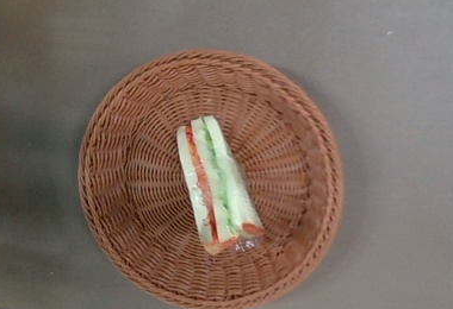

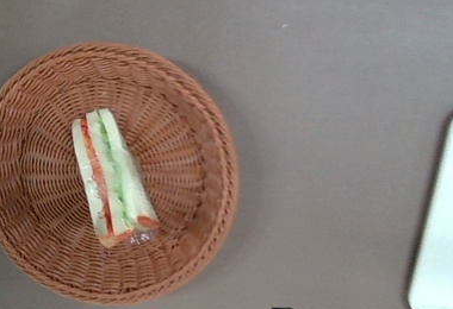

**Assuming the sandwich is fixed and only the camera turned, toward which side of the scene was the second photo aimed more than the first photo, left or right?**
Right.

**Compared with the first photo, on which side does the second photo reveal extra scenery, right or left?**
Right.

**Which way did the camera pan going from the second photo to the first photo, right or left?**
Left.

